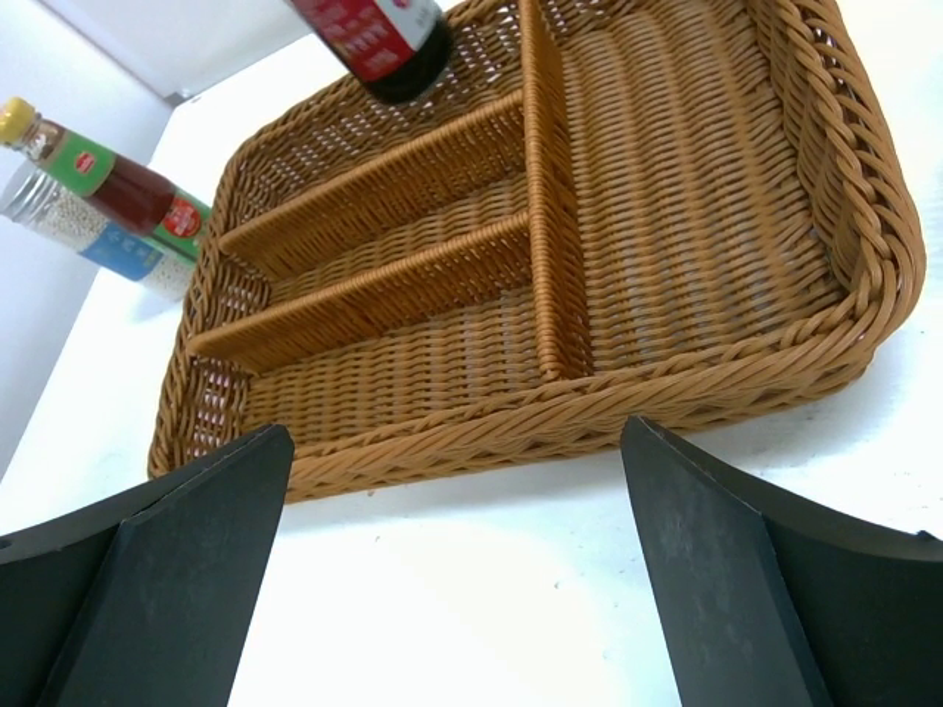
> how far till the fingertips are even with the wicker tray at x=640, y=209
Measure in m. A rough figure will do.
0.17 m.
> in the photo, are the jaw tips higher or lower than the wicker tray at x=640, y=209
Lower.
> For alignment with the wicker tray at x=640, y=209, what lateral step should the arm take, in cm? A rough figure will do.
9 cm to the right.
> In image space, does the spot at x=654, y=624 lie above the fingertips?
No.
